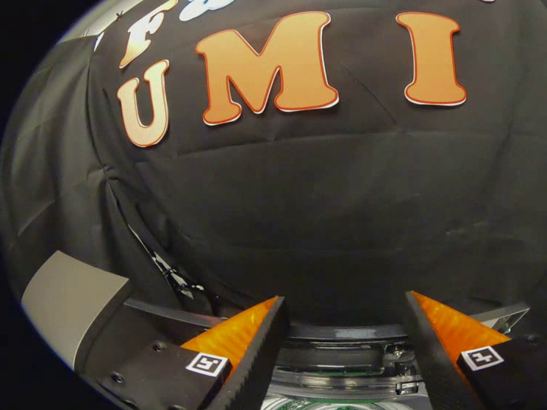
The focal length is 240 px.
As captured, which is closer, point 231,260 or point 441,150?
point 441,150

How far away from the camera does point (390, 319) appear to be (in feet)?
2.791

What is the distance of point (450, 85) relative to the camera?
0.406m

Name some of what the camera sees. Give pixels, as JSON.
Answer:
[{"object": "washer", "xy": [337, 375]}]

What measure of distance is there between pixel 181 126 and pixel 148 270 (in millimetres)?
826

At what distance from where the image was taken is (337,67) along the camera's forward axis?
1.615 ft

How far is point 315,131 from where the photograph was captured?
1.936 ft

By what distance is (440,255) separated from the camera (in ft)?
2.069

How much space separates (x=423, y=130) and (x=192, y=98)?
2.223 feet

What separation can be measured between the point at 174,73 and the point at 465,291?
140.0cm

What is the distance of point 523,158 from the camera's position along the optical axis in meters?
0.382

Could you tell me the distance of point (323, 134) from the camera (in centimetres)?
58.8

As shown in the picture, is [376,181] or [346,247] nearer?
[376,181]

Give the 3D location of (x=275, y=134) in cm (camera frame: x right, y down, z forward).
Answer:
(-0.3, -21.8, 63.1)

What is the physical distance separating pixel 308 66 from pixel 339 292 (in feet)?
2.871

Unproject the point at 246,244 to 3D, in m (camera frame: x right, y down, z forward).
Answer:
(-0.104, 0.163, 0.881)

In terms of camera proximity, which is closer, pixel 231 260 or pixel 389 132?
pixel 389 132

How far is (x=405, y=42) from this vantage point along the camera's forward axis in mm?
398
